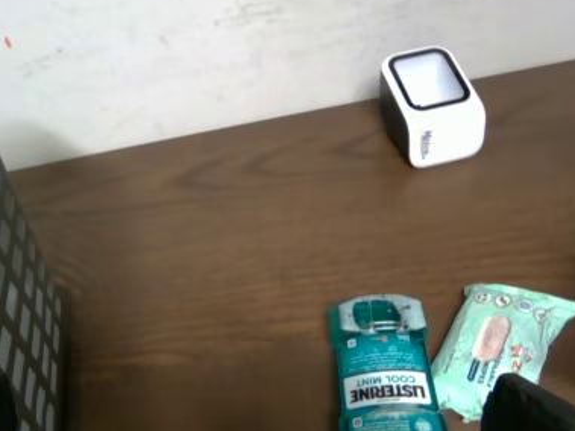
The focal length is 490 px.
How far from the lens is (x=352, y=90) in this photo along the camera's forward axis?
678 millimetres

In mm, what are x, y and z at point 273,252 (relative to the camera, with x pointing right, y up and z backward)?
(-15, -38, -499)

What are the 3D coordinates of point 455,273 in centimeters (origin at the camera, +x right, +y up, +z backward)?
(15.2, -5.3, -46.2)

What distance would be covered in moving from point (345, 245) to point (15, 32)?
1.439 feet

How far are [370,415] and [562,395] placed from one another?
149 millimetres

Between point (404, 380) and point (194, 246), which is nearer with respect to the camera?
point (404, 380)

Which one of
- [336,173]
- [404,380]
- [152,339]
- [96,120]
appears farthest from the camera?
[96,120]

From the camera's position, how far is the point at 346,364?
372 millimetres

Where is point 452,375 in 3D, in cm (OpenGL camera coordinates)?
(11.9, -11.7, -36.6)

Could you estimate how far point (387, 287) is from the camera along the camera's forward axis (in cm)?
45.7

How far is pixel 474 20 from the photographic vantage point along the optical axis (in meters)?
0.650

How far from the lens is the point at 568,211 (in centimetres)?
50.6

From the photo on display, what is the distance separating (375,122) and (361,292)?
274 mm

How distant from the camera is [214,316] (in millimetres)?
447

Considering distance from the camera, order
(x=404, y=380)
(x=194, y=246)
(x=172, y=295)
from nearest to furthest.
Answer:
1. (x=404, y=380)
2. (x=172, y=295)
3. (x=194, y=246)

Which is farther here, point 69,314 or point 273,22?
point 273,22

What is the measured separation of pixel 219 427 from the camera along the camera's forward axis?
371 mm

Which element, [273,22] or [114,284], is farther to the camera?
[273,22]

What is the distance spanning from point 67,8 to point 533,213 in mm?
541

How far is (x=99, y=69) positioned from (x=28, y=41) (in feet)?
0.273

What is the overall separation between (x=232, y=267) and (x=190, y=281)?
44 mm

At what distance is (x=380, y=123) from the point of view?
2.113ft

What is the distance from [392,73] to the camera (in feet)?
1.872
